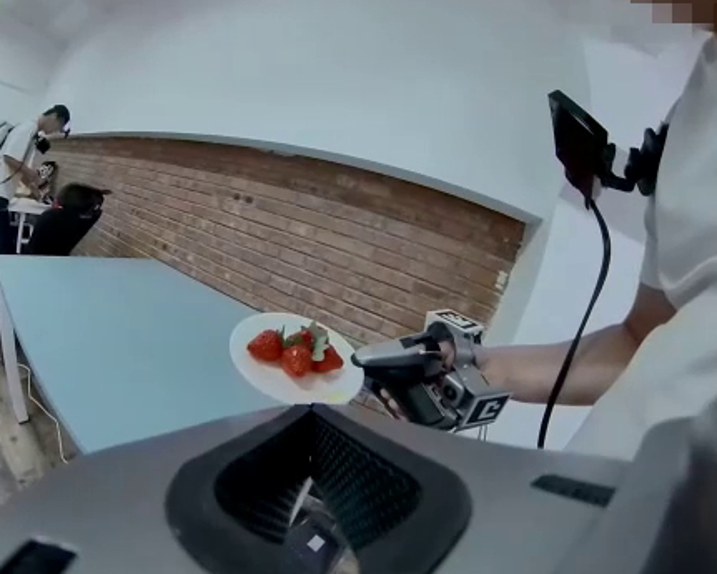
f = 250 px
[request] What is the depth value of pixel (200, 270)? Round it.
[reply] approx. 103 cm
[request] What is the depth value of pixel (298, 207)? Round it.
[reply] approx. 95 cm
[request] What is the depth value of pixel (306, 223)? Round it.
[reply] approx. 95 cm
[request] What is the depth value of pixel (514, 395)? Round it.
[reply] approx. 29 cm
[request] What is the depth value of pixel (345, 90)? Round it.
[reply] approx. 77 cm
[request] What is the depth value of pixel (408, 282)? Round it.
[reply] approx. 90 cm
